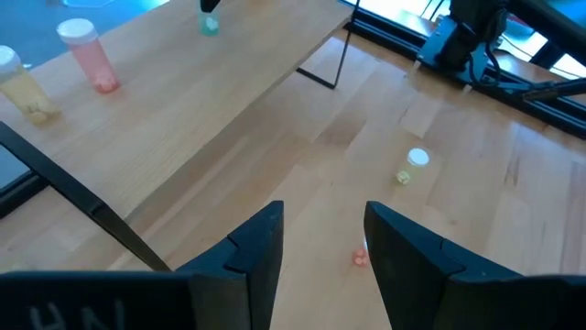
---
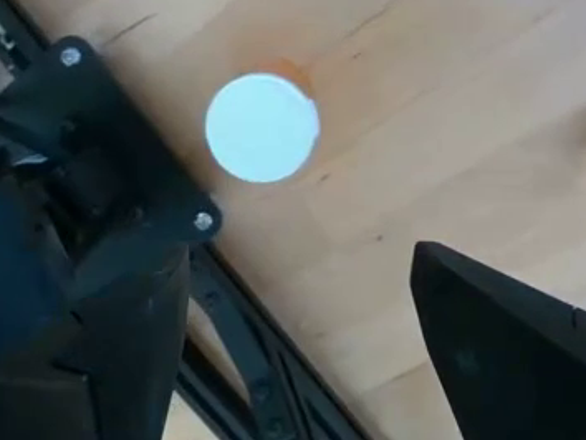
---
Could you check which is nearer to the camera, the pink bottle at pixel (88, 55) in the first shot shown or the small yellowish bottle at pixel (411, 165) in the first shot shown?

the pink bottle

